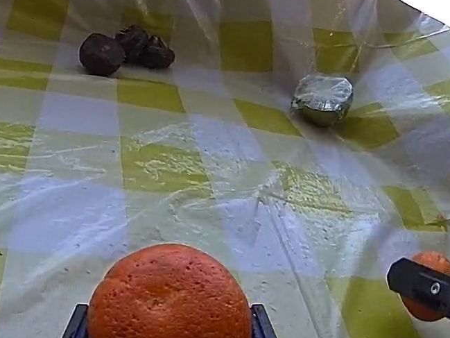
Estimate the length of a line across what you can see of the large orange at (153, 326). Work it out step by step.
Actual size ≈ 4.1 cm
Opposite edges: (88, 326), (250, 326)
Size in the image = 250 - 88 = 162 px
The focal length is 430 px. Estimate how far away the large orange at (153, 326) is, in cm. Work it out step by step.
Distance = focal length × actual size / size in the image = 430 × 4.1 / 162 = 10.9 cm
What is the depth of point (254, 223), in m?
0.25
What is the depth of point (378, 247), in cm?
27.3
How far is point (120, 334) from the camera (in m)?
0.10
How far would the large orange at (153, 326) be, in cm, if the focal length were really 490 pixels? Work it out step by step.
Distance = focal length × actual size / size in the image = 490 × 4.1 / 162 = 12.4 cm
